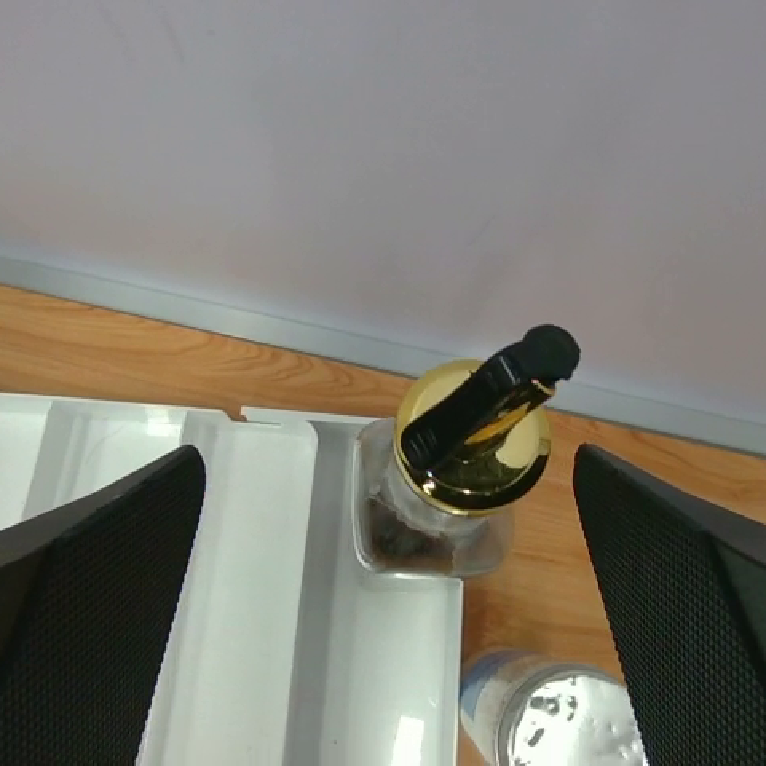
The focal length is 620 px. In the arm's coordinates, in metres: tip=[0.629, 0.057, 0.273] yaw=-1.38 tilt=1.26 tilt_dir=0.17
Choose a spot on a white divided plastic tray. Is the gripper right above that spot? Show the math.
White divided plastic tray: at (307, 661)
Spot straight below the gripper: (389, 464)
Gap right in the picture ≈ -0.033 m
Gap up in the picture ≈ -0.051 m
Picture right, in the arm's axes = (cos(yaw), sin(yaw)) = (cos(-1.38), sin(-1.38)) = (0.190, -0.982)
Picture up, in the arm's axes = (-sin(yaw), cos(yaw)) = (0.982, 0.190)
Move = gap right × picture right + gap up × picture up = -0.033 × (0.190, -0.982) + (-0.051) × (0.982, 0.190) = (-0.056, 0.023) m
New position = tip + move = (0.629, 0.057) + (-0.056, 0.023) = (0.573, 0.080) m
Distance to move = √((-0.056)² + 0.023²) = 0.061 m
Lined up (within 0.02 m)? 0.061 ≥ 0.02, so no
